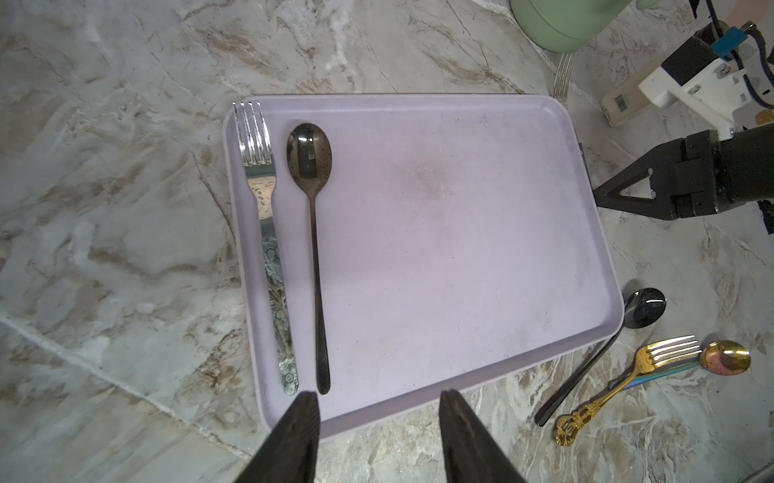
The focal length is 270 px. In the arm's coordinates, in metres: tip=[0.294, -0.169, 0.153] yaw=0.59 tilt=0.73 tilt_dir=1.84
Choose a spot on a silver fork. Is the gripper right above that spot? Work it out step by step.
Silver fork: at (251, 133)
Spot straight below the gripper: (338, 348)
Error right in the picture ≈ -0.080 m
Error up in the picture ≈ 0.166 m
Picture right, in the arm's axes = (cos(yaw), sin(yaw)) = (cos(0.59), sin(0.59)) = (0.831, 0.556)
Picture up, in the arm's axes = (-sin(yaw), cos(yaw)) = (-0.556, 0.831)
Move = error right × picture right + error up × picture up = -0.080 × (0.831, 0.556) + 0.166 × (-0.556, 0.831) = (-0.159, 0.093) m
New position = tip + move = (0.294, -0.169) + (-0.159, 0.093) = (0.135, -0.076) m
Length of the move = √((-0.159)² + 0.093²) = 0.184 m
Lined up (within 0.02 m)? 0.184 ≥ 0.02, so no
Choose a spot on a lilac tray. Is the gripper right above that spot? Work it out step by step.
Lilac tray: at (471, 285)
Spot straight below the gripper: (338, 348)
Error right in the picture ≈ 0.126 m
Error up in the picture ≈ 0.050 m
Picture right, in the arm's axes = (cos(yaw), sin(yaw)) = (cos(0.59), sin(0.59)) = (0.831, 0.556)
Picture up, in the arm's axes = (-sin(yaw), cos(yaw)) = (-0.556, 0.831)
Move = error right × picture right + error up × picture up = 0.126 × (0.831, 0.556) + 0.050 × (-0.556, 0.831) = (0.077, 0.112) m
New position = tip + move = (0.294, -0.169) + (0.077, 0.112) = (0.371, -0.057) m
Length of the move = √(0.077² + 0.112²) = 0.136 m
Lined up (within 0.02 m)? 0.136 ≥ 0.02, so no
